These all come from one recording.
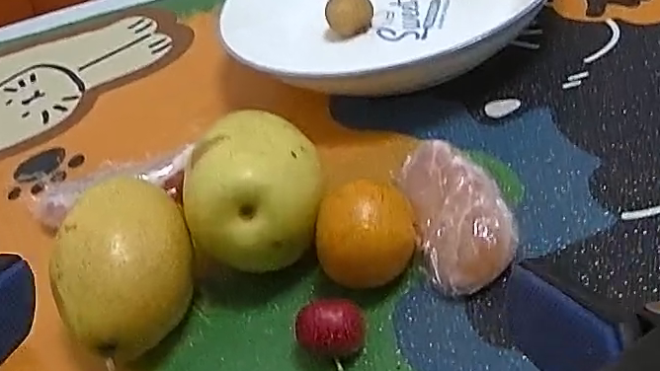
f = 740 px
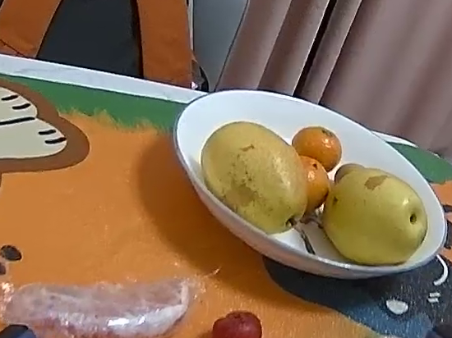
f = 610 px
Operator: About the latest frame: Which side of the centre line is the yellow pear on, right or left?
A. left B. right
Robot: B
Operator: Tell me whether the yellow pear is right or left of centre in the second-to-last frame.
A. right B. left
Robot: B
